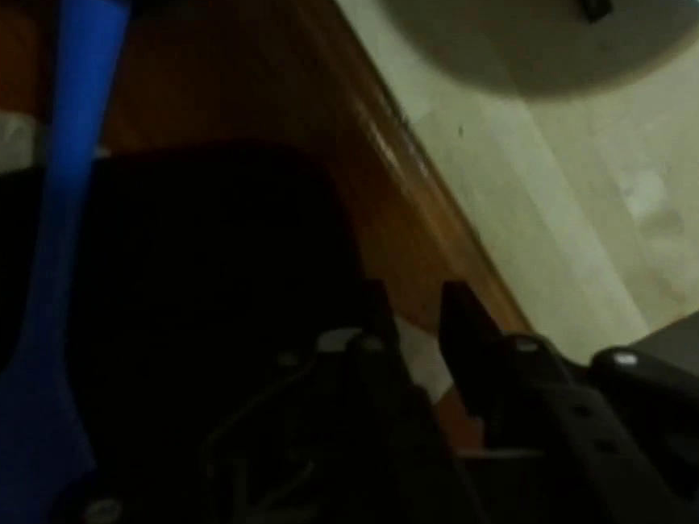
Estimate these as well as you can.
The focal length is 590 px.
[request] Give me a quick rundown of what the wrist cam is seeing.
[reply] It's a dim, blurry view with black gripper parts along the bottom and a large dark shape on the left. A blue long-handled item runs down the left edge. Behind them is a brown wooden surface with a pale floor at the upper right, where a rounded shadow falls.
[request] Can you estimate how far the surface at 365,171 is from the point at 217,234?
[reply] 6.0 centimeters
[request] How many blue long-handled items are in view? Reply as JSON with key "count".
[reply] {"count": 1}
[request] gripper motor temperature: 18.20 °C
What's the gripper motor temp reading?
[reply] 18.20 °C
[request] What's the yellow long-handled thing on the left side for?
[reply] The long-handled thing on the left is blue, not yellow, and its use isn't clear from here.
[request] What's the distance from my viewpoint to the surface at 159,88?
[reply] 20.7 centimeters
